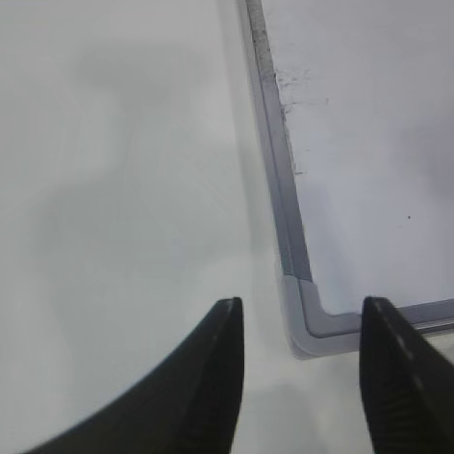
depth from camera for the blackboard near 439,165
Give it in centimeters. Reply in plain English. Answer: The blackboard near 439,165 lies at roughly 31 cm from the camera.
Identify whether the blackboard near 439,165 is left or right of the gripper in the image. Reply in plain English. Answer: Relative to the end effector, the blackboard near 439,165 falls on the right.
